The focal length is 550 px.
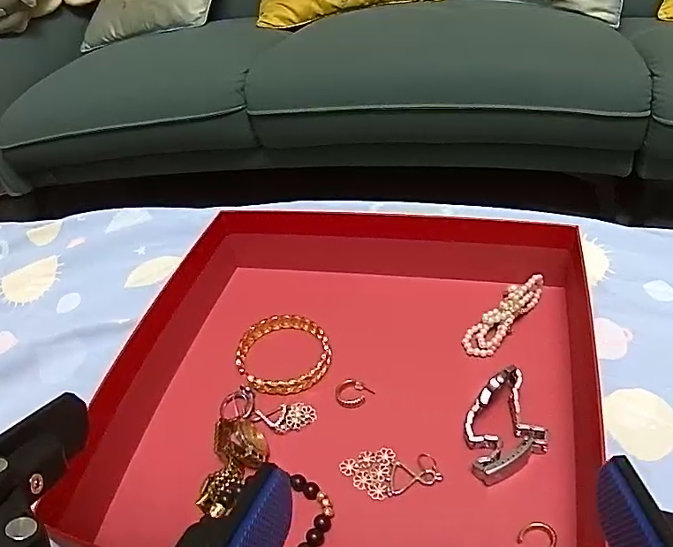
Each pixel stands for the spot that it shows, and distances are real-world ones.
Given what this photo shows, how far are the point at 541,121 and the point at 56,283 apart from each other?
73.4 centimetres

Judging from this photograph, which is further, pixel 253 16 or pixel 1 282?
pixel 253 16

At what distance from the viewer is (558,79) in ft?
2.60

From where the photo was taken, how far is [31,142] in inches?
43.43

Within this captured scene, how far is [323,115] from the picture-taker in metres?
0.91

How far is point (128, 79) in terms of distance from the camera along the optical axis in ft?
3.41

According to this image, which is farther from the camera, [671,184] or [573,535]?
[671,184]

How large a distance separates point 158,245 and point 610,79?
73.6cm

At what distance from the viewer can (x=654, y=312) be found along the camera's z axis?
302 mm

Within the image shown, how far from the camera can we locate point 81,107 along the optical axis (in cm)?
104.6

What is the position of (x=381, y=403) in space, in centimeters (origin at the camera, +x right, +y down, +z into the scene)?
(2.4, 6.9, 28.5)

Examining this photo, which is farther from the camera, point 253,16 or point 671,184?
point 253,16

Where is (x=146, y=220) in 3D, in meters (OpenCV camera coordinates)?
(-0.177, -0.051, 0.482)

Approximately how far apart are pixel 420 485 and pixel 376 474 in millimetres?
22

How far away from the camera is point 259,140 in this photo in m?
0.99

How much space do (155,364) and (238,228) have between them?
0.12 metres

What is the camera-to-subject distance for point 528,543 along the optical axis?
0.21 m

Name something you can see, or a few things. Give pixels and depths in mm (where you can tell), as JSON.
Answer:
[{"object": "pearl bracelet", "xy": [504, 319]}, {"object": "flower necklace", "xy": [383, 474]}, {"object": "gold bangle", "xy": [283, 354]}, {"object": "silver watch", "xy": [502, 429], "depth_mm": 258}, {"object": "red tray", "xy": [145, 332], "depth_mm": 297}, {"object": "dark bead bracelet", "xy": [314, 535]}]
